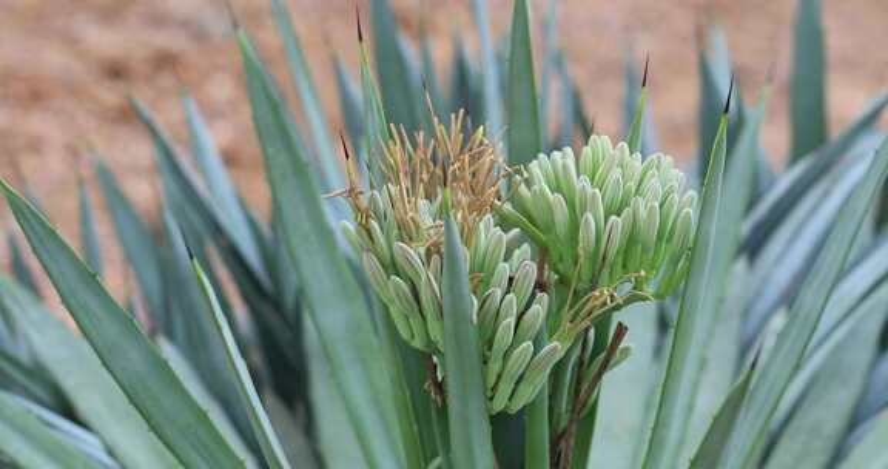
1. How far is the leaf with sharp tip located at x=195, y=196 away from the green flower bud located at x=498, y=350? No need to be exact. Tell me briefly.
Straight line: 0.7 metres.
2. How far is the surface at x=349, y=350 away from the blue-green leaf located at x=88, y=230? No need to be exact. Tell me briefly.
Straight line: 0.8 metres.
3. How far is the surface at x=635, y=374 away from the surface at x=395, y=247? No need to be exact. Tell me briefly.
Straight line: 0.5 metres.
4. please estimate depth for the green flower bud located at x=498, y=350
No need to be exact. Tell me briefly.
Estimated at 1.2 metres.
